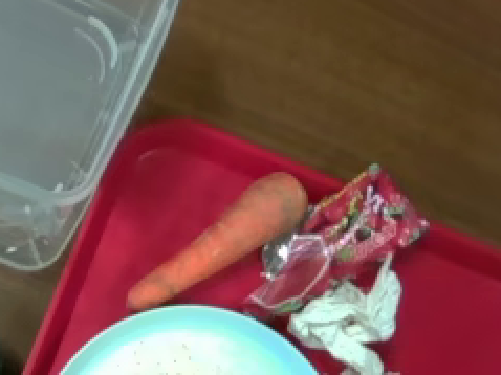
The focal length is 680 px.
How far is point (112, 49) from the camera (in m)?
0.45
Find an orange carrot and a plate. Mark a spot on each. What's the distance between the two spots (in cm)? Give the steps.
Orange carrot: pixel (267, 210), depth ≈ 41.2 cm
Plate: pixel (263, 365), depth ≈ 40.7 cm
Gap across the image ≈ 9.3 cm
Depth gap = 41.2 - 40.7 = 0.5 cm
Straight-line distance = √(gap across the image² + depth gap²) = √(9.3² + 0.5²) = 9.3 cm
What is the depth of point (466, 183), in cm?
49.0
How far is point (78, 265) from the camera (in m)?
0.41
